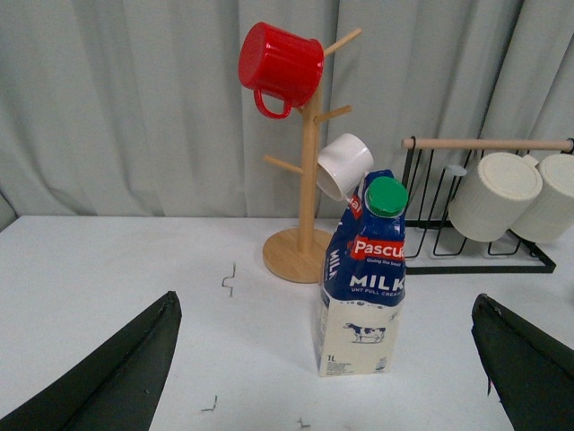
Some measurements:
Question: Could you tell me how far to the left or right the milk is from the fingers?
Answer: Right 2.1 inches.

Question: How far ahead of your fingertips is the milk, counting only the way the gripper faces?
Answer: 5.8 inches.

